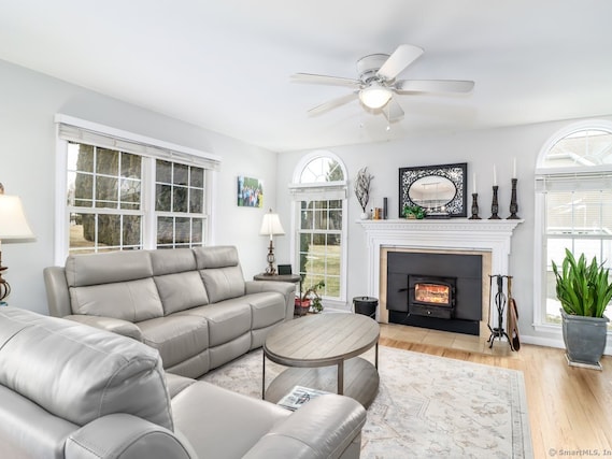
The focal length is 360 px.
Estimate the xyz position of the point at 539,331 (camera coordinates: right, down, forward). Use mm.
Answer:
(2644, 1158, 4092)

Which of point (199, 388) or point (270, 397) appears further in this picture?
point (270, 397)

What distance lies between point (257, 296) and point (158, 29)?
257cm

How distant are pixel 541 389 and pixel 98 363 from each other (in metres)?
3.33

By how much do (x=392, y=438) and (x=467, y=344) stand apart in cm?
224

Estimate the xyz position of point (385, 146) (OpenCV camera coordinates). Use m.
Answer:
(1.09, -1.14, 4.92)

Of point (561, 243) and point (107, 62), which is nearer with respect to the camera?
point (107, 62)

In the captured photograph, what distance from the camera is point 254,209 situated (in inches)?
208

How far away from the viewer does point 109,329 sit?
2252mm

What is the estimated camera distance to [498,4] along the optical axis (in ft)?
6.37

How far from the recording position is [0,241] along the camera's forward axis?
2.44 metres

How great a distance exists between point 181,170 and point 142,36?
202cm

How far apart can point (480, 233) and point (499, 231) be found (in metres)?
0.20

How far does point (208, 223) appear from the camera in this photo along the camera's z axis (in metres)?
4.53

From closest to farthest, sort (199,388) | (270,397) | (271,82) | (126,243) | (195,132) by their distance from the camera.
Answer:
(199,388), (270,397), (271,82), (126,243), (195,132)

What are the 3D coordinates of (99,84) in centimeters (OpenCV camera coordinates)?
(-179, -126, 308)

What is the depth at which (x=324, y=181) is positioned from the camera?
5.37 metres

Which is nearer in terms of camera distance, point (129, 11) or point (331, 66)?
point (129, 11)

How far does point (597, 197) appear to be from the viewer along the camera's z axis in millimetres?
3886

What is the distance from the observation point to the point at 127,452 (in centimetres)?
77

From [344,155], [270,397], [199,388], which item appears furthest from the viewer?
[344,155]

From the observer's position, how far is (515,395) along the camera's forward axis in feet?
9.26

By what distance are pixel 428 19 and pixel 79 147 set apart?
2.99 meters
